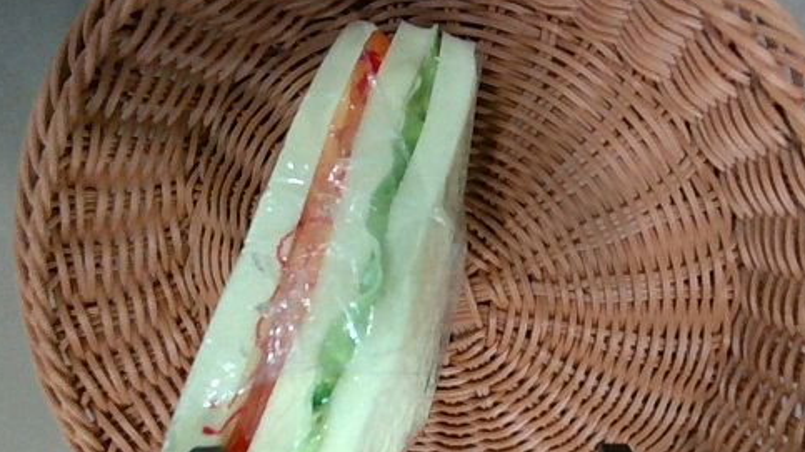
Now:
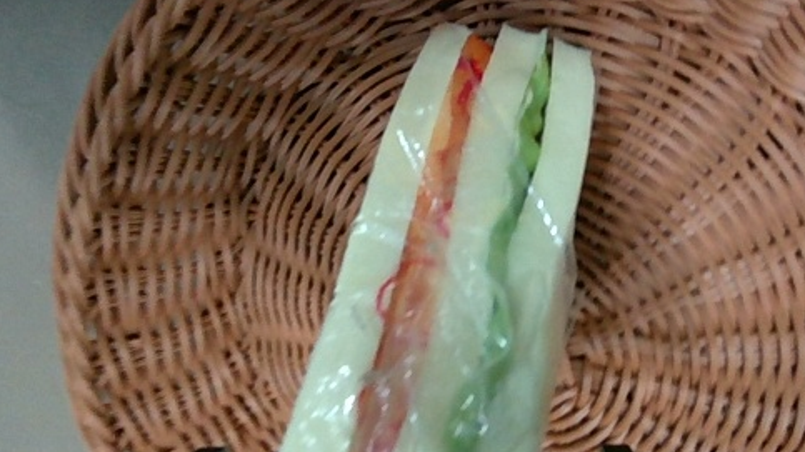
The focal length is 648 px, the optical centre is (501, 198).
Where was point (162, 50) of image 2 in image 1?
[111, 47]
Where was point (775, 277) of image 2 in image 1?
[641, 226]
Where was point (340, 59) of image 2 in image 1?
[271, 53]
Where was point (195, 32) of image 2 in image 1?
[140, 31]
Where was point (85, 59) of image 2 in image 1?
[35, 58]
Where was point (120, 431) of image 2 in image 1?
[82, 389]
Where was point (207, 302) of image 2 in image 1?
[158, 274]
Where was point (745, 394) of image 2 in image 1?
[623, 326]
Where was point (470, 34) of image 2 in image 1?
[375, 30]
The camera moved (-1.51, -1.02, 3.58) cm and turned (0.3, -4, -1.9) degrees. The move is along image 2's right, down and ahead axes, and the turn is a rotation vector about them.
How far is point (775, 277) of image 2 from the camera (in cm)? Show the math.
Match in image 1: (641, 226)
Lens distortion: small
With the camera's turn undone = (641, 226) rotated by (-0.3, 4, 1.9) degrees = (688, 235)
Shift in x = 688 - 775 = -87 px
Pixels from centre = 688 - 501 = 187 px
Depth = (focal length · move right - pixels from centre · move ahead) / shift = (648 · (-1.51) - 187 · 3.58) / (-87) = (-978.48 - 669.46) / (-87) = -1647.94 / (-87) = 18.9 cm
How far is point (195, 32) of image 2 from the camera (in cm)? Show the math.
Match in image 1: (140, 31)
Lens distortion: small
With the camera's turn undone = (140, 31) rotated by (-0.3, 4, 1.9) degrees = (203, 30)
Shift in x = 203 - 195 = 8 px, too small to triangulate
Depth ≈ 17.7 cm
